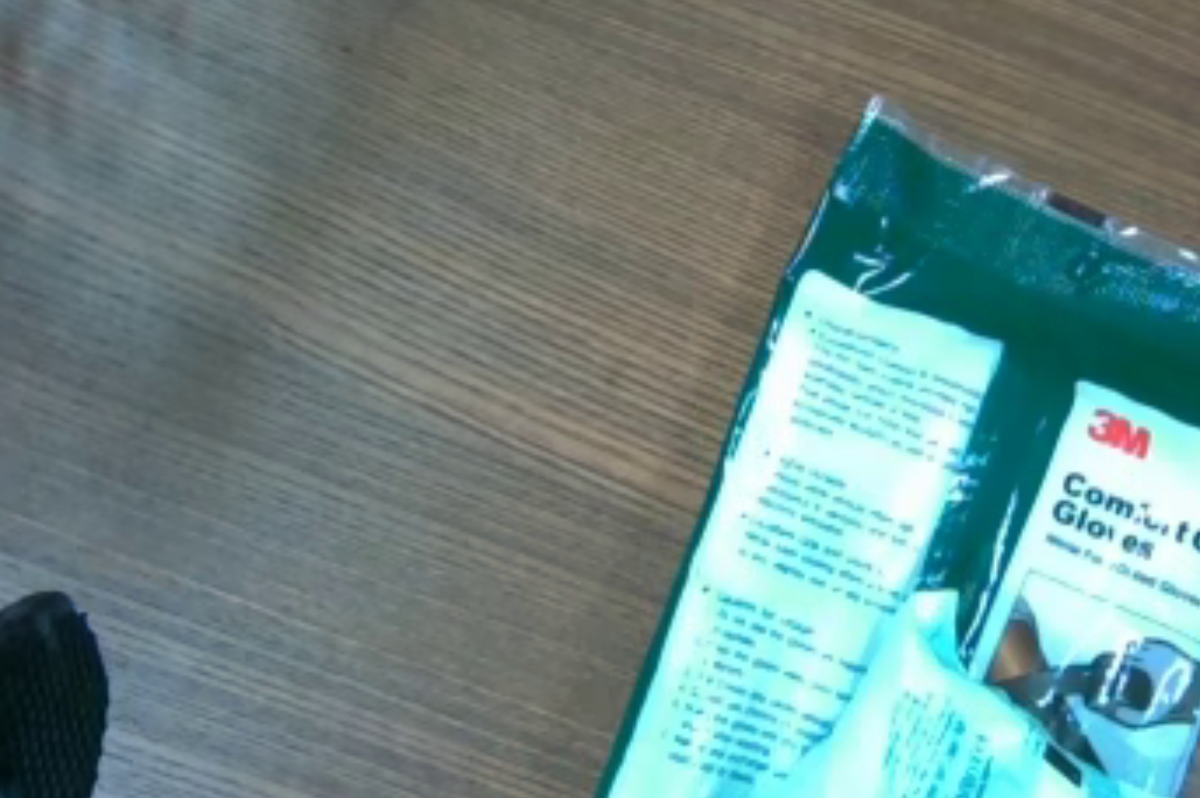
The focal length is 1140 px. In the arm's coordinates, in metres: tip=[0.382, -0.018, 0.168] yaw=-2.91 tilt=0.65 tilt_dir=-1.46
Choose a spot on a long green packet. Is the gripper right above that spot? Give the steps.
Long green packet: pixel (1016, 442)
Going straight down, the gripper lands at: (624, 538)
Offset right in the picture ≈ 0.092 m
Offset up in the picture ≈ 0.023 m
Picture right, in the arm's axes = (cos(yaw), sin(yaw)) = (cos(-2.91), sin(-2.91)) = (-0.973, -0.230)
Picture up, in the arm's axes = (-sin(yaw), cos(yaw)) = (0.230, -0.973)
Move = offset right * picture right + offset up * picture up = 0.092 * (-0.973, -0.230) + 0.023 * (0.230, -0.973) = (-0.084, -0.044) m
Target = tip + move = (0.382, -0.018) + (-0.084, -0.044) = (0.298, -0.062) m
Length of the move = sqrt((-0.084)^2 + (-0.044)^2) = 0.095 m
Lined up (within 0.02 m)? 0.095 >= 0.02, so no
